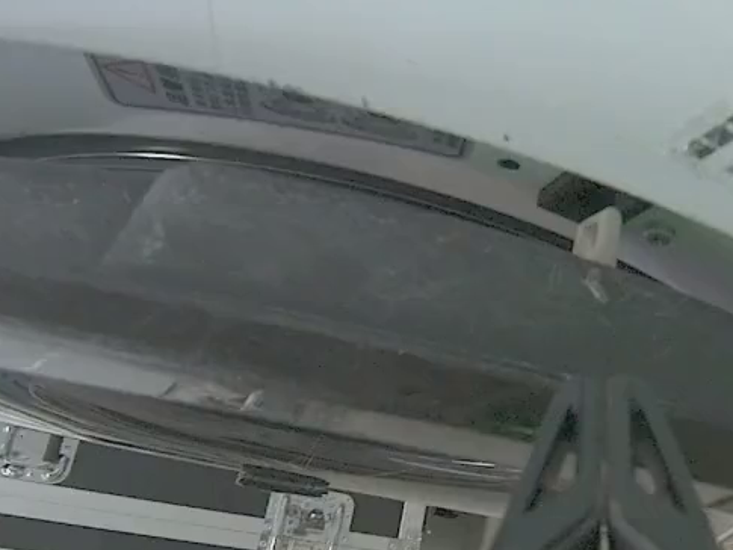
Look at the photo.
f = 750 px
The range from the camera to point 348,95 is 0.127 m.
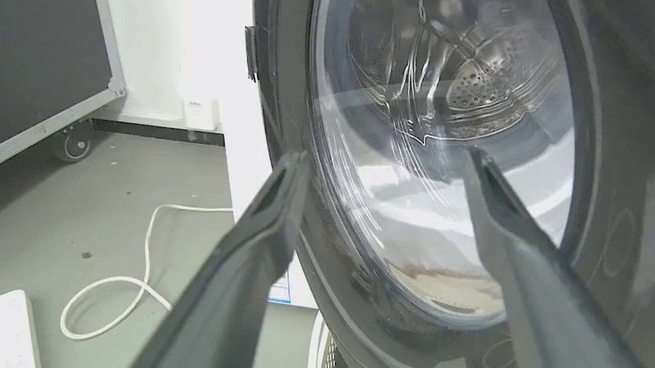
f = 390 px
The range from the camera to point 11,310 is 0.737 m.
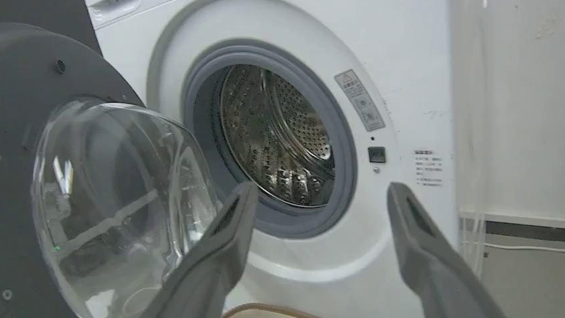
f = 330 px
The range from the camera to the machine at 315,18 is 0.385 m.
